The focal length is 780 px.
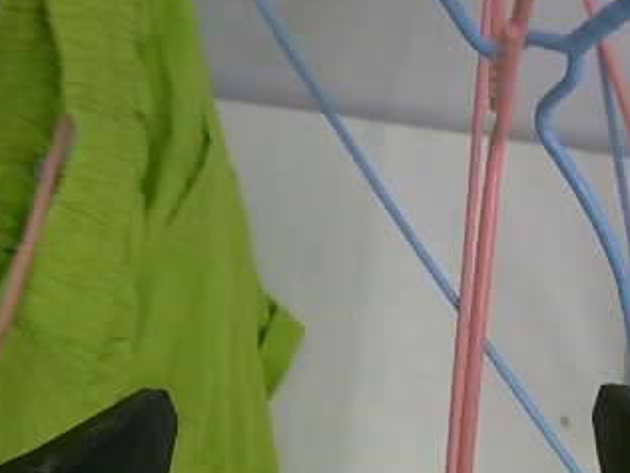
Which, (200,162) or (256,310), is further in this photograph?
(256,310)

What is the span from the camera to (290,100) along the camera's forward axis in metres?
0.708

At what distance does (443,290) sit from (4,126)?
37.4cm

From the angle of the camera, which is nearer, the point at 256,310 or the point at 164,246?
the point at 164,246

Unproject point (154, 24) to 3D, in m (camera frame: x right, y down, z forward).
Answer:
(-0.073, -0.097, 0.379)

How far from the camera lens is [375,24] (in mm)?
614

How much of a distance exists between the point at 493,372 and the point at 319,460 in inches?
6.02

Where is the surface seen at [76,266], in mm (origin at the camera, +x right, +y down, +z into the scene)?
(-98, 13, 334)

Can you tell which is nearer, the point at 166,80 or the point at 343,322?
the point at 166,80

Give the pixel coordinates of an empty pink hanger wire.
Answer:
(469, 426)

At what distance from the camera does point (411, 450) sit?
570 mm

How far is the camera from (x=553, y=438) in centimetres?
56.4

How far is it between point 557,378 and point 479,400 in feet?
0.218

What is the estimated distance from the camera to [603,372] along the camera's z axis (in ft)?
1.968

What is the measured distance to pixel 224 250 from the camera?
47.6 cm

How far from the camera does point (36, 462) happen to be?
0.349 feet

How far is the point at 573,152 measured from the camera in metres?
0.697

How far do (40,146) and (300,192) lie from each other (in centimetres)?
32.6
